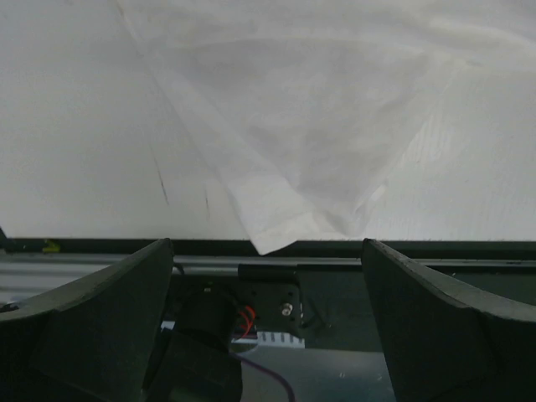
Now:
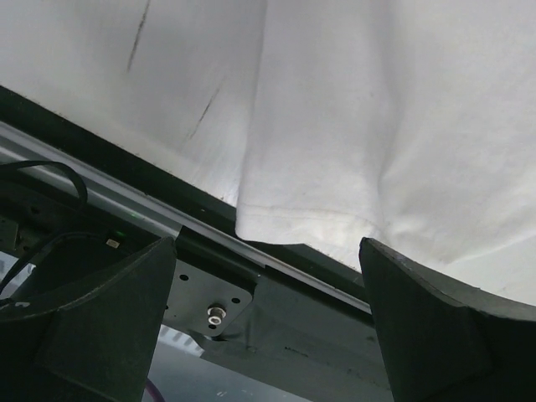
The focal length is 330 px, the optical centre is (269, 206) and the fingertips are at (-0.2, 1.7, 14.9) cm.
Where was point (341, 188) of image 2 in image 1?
[293, 200]
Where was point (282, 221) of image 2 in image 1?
[275, 234]
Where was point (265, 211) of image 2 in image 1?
[262, 233]
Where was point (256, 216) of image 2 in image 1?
[260, 238]
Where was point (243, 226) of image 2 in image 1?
[257, 247]
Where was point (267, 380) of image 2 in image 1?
[363, 348]
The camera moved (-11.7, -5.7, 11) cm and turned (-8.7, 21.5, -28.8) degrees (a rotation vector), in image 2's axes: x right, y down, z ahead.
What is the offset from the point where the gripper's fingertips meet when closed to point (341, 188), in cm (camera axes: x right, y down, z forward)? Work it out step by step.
Match in image 1: (293, 200)
Lens distortion: small
With the camera's turn undone = (293, 200) rotated by (8.7, -21.5, 28.8) degrees = (184, 131)
Parallax in x = 184 - 341 = -157 px
Pixels from centre = 184 - 269 = -85 px
Depth = (focal length * move right - pixels from centre * move ahead) / parallax = (330 * (-11.7) - (-85) * 11) / (-157) = (-3861 - (-935)) / (-157) = -2926 / (-157) = 18.6 cm
Right of the camera = (x - centre x) * depth / focal length = (341 - 269) * 18.6 / 330 = 4.1 cm
Down from the camera = (y - centre y) * depth / focal length = (188 - 206) * 18.6 / 330 = -1.0 cm
Offset = (right, down, depth) - fingertips = (4.1, -1.0, 18.6) - (-0.2, 1.7, 14.9) = (4.3, -2.7, 3.7) cm
Between the fingers? no
